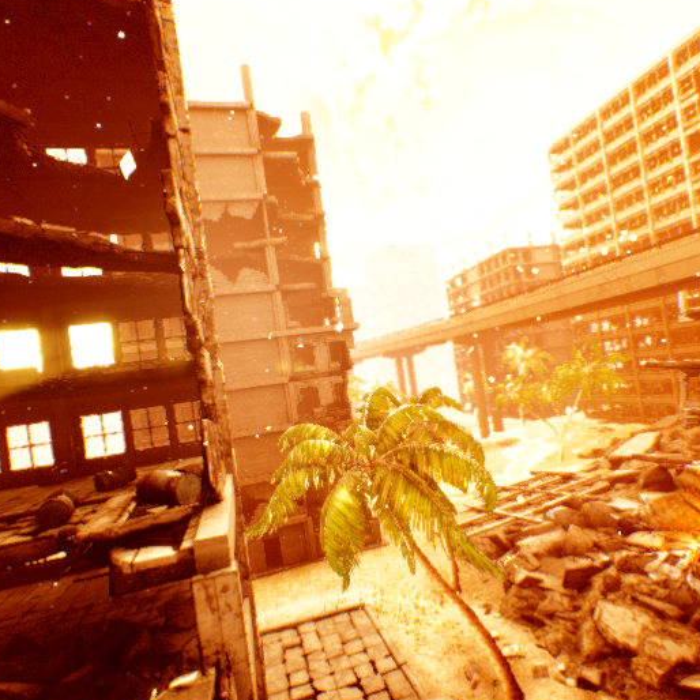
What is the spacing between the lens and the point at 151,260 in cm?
1007

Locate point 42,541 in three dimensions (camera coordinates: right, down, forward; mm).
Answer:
(-5552, 3480, 7765)

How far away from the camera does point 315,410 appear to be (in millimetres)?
29609

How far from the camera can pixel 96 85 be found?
13.5 meters

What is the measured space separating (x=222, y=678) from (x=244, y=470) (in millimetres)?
23850

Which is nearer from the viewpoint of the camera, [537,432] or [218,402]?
[218,402]

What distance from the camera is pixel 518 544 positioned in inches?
960

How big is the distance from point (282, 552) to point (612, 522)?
20.5 metres

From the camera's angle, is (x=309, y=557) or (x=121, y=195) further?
(x=309, y=557)

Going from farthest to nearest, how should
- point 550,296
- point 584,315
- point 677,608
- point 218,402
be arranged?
point 584,315
point 550,296
point 677,608
point 218,402

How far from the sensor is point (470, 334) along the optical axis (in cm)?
7229

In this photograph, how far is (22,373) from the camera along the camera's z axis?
7881 millimetres

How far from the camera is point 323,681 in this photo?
16034mm

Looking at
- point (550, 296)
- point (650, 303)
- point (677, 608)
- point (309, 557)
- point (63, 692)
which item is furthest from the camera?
point (650, 303)

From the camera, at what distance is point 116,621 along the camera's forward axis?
9.10 meters

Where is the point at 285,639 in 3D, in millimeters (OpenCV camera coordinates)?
(-2918, 13112, 19052)

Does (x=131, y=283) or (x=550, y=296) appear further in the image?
(x=550, y=296)

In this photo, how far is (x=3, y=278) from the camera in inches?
460

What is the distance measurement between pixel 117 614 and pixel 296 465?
239 inches

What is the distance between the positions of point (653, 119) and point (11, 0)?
62919 millimetres

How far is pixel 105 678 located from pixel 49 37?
14.7 metres

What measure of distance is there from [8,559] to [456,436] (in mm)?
19393

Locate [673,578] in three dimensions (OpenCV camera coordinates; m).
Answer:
(12.57, 8.90, 16.37)
